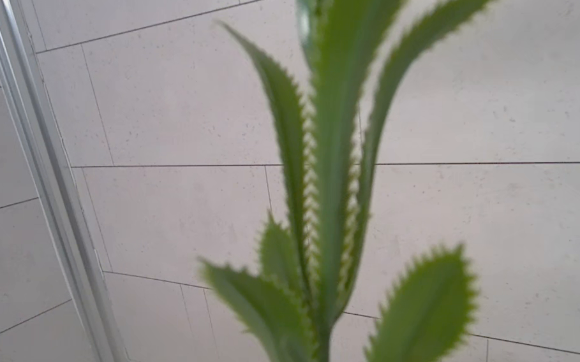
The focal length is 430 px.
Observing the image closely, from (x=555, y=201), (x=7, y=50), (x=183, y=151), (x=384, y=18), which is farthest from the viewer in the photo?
(x=7, y=50)

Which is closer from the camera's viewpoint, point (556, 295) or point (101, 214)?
point (556, 295)

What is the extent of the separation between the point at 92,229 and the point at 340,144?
557 mm

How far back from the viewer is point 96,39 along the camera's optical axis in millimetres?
463

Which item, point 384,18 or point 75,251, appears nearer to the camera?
point 384,18

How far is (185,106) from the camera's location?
1.380ft

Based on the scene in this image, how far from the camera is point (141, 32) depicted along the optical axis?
426 mm

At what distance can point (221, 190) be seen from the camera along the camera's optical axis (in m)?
0.424

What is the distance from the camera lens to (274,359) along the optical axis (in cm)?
8.1

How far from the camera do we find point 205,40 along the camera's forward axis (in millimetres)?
389

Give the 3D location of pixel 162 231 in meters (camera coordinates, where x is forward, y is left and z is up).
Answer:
(0.489, 0.140, -0.055)

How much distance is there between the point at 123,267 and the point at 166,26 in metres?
0.287

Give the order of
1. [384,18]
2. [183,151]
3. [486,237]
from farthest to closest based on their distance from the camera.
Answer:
[183,151], [486,237], [384,18]

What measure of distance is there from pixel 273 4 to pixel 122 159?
0.248m

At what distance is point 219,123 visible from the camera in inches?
15.88

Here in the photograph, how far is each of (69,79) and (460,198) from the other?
1.393 ft

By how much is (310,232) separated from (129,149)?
0.433 metres

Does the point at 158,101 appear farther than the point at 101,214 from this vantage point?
No

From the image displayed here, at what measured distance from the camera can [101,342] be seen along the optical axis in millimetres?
594

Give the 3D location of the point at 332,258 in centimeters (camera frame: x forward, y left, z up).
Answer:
(8.1, -0.8, -1.4)

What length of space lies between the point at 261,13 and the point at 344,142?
30.2 centimetres

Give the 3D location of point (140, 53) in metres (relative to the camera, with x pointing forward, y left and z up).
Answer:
(0.435, 0.136, 0.106)

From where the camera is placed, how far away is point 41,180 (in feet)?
1.792
